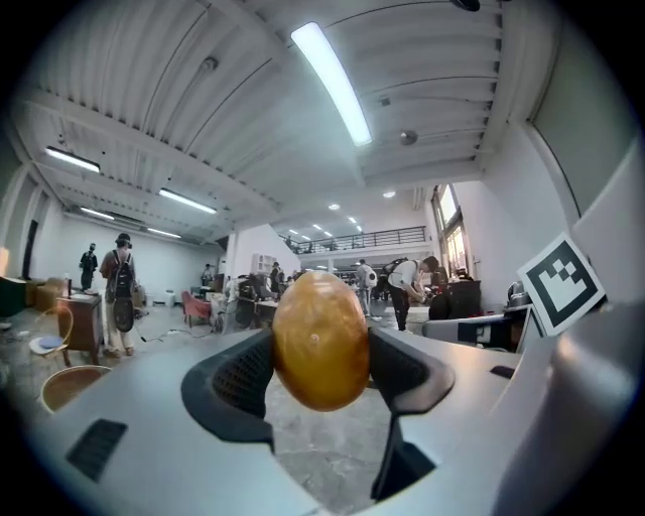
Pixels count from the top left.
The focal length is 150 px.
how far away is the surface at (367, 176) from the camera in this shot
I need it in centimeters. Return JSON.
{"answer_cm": 272}
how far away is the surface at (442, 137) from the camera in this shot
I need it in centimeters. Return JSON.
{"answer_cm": 157}
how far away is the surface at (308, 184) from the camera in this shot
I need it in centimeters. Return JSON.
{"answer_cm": 304}
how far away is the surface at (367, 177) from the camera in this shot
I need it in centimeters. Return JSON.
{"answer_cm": 274}
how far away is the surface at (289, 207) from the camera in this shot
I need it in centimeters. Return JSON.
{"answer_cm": 371}
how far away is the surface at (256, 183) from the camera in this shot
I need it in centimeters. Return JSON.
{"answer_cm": 289}
